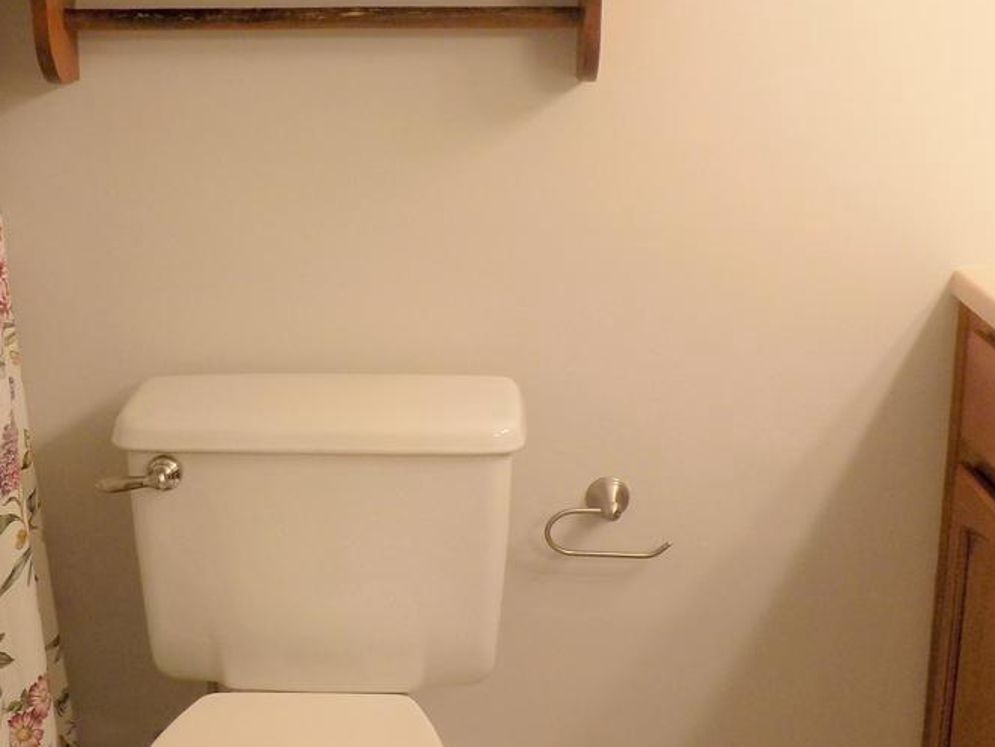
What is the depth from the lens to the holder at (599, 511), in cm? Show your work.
Edges: (543, 543), (671, 543)
Physical size across the view ≈ 16.5 cm
Apparent size = 671 - 543 = 128 px
Focal length ≈ 1540 px
Depth = focal length × physical size / apparent size = 1540 × 16.5 / 128 = 198.5 cm
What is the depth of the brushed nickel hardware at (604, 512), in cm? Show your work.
Edges: (543, 543), (671, 543)
Physical size across the view ≈ 16.5 cm
Apparent size = 671 - 543 = 128 px
Depth = focal length × physical size / apparent size = 1540 × 16.5 / 128 = 198.5 cm
